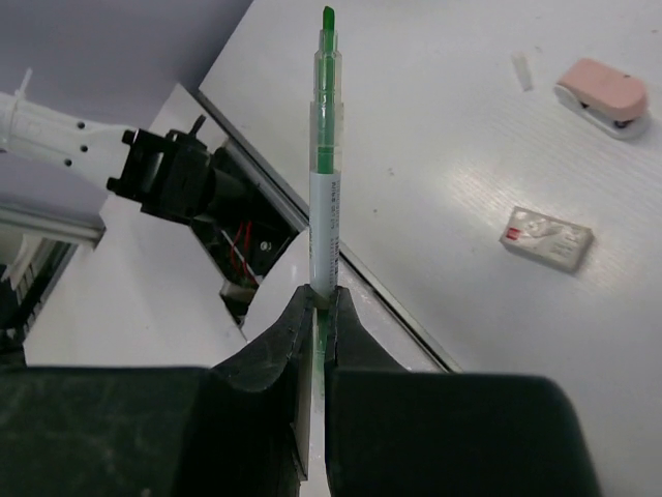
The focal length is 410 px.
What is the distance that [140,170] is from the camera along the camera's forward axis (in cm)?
37.8

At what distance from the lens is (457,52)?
1.247 ft

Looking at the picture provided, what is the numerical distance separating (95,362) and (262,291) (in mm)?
369

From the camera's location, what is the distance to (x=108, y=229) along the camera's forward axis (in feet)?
2.27

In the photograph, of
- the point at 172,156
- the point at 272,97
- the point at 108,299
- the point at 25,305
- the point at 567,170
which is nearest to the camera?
the point at 567,170

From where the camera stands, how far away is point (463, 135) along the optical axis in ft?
1.17

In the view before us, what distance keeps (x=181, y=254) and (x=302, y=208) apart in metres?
0.21

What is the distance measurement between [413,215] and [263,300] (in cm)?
18.8

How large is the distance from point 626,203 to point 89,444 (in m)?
0.33

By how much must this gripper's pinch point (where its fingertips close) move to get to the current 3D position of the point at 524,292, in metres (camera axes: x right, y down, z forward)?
(0.144, 0.016, 0.153)

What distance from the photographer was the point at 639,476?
0.800ft

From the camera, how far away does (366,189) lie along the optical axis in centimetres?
40.5

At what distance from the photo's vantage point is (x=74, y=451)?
30 millimetres

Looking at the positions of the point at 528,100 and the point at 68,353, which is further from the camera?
the point at 68,353

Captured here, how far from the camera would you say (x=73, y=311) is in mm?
702

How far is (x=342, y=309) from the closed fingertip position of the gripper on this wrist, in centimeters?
3.1

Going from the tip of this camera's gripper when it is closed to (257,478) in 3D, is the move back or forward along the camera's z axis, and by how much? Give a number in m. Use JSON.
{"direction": "back", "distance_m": 0.094}

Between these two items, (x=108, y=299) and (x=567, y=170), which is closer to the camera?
(x=567, y=170)

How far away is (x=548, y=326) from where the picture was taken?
0.946ft

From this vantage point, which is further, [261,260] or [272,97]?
[272,97]

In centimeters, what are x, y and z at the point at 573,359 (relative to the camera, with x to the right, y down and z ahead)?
(16.0, 7.8, 27.6)

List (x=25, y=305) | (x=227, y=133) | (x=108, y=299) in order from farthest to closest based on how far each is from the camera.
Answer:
(x=25, y=305)
(x=108, y=299)
(x=227, y=133)

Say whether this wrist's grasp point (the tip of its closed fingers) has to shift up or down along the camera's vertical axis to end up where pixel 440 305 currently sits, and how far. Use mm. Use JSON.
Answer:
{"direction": "down", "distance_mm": 31}

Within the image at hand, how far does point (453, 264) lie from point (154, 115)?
0.56m

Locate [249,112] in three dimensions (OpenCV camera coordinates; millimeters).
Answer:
(-121, -178, 541)

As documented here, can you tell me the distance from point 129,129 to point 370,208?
237 mm

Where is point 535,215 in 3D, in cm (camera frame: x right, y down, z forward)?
(14.3, -2.2, 29.5)
